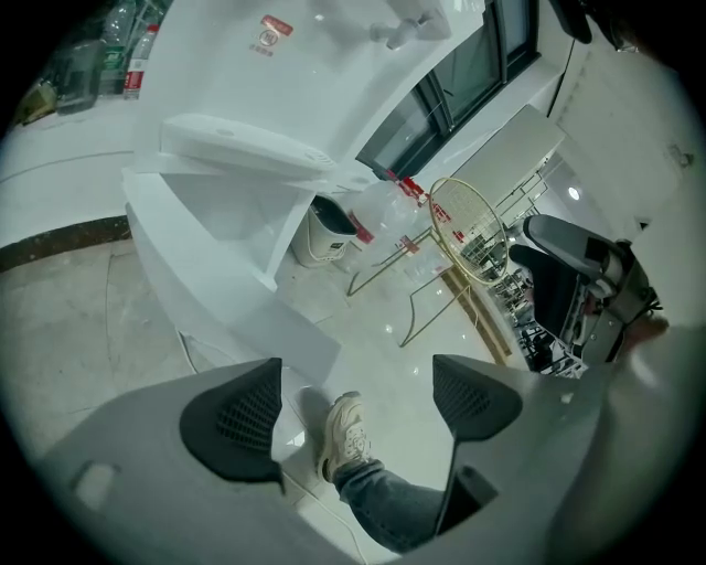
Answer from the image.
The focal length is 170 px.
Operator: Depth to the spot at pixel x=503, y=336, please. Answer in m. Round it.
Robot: 1.77 m
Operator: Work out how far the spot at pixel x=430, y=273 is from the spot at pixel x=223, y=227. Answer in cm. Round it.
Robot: 131 cm
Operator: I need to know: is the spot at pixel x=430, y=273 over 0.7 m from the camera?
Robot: yep
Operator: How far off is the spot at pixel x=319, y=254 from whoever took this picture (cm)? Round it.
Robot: 65 cm
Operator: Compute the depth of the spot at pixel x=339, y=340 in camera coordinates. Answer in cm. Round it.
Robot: 60 cm
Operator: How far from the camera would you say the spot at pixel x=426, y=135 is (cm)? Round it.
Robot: 116 cm
